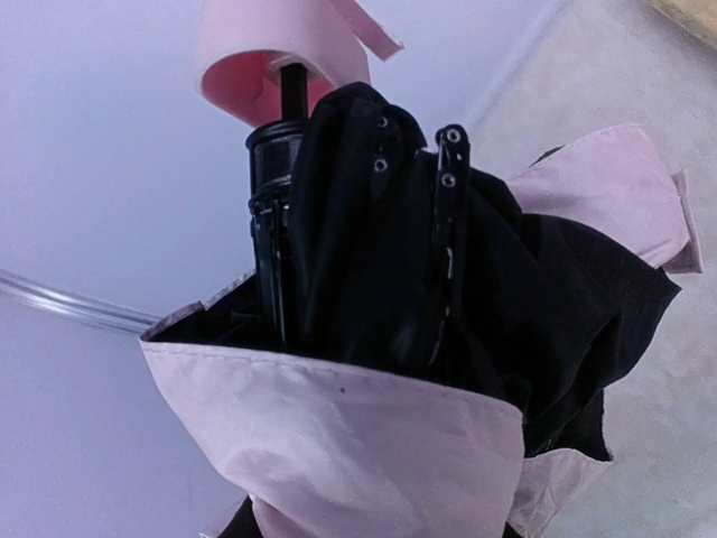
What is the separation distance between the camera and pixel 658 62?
19.5cm

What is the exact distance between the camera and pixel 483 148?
1.175ft

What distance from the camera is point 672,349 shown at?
168 mm

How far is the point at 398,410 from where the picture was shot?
0.05 meters

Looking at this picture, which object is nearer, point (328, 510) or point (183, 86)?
point (328, 510)

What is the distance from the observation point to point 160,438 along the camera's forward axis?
0.49 meters

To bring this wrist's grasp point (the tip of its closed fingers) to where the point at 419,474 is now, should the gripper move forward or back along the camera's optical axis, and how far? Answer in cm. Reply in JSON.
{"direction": "back", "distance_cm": 4.3}

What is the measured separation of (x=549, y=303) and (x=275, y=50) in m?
0.07

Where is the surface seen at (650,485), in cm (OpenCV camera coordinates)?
(16.0, 11.9, 15.3)

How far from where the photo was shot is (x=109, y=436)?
1.469ft

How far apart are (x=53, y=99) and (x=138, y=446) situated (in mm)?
468

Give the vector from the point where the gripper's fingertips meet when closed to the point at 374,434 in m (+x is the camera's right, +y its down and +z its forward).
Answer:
(0.001, -0.028, -0.043)

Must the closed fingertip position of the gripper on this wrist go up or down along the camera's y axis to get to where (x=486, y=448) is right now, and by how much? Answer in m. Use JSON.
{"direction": "up", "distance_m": 0.023}

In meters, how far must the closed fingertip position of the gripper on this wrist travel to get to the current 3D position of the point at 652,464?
0.18

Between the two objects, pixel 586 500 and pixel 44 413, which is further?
pixel 44 413

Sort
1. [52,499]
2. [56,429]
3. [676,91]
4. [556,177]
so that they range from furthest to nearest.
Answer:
[56,429], [52,499], [676,91], [556,177]

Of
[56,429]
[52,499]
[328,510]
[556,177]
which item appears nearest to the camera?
[328,510]

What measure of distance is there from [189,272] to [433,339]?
0.56 m

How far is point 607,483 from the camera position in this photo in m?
0.18

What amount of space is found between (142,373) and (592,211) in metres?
0.64

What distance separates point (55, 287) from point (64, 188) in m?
0.21

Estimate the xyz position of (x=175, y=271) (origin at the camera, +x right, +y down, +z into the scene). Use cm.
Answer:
(-27.4, 0.3, 54.7)

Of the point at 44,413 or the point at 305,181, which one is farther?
the point at 44,413

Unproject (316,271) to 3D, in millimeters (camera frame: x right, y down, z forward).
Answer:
(-7, 0, 62)

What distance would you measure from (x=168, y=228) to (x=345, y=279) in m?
0.50

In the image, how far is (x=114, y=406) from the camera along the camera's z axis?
19.09 inches

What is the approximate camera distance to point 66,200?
1.398 ft
